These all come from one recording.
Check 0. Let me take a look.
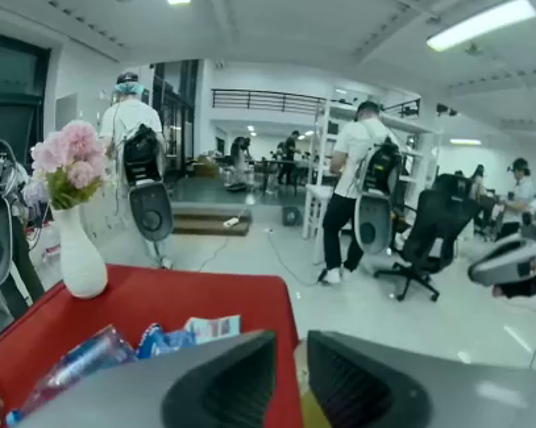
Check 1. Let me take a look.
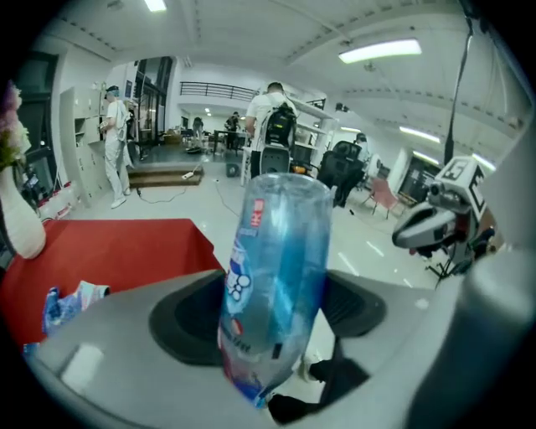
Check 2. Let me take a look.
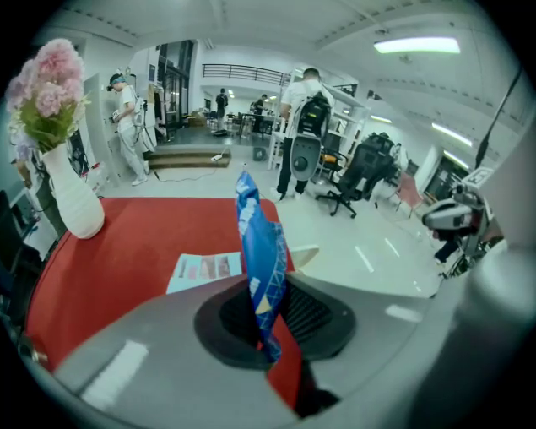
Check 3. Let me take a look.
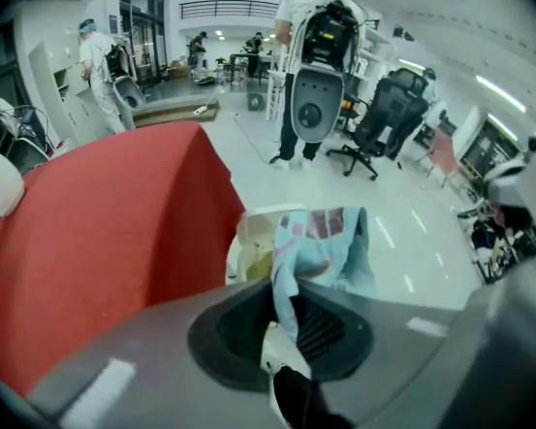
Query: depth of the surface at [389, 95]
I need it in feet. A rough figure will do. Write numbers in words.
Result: two feet
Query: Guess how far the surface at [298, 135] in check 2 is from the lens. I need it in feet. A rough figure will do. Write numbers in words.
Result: four feet
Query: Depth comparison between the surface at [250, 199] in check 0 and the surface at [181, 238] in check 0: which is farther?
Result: the surface at [250, 199] in check 0
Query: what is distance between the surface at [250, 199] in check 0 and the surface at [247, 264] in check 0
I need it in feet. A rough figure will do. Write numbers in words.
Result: seven feet
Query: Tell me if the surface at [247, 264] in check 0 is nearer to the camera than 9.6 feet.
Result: yes
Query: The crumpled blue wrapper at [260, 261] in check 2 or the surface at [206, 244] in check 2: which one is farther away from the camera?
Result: the surface at [206, 244] in check 2
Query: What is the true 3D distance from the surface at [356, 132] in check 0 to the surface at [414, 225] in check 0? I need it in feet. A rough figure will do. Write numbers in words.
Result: three feet
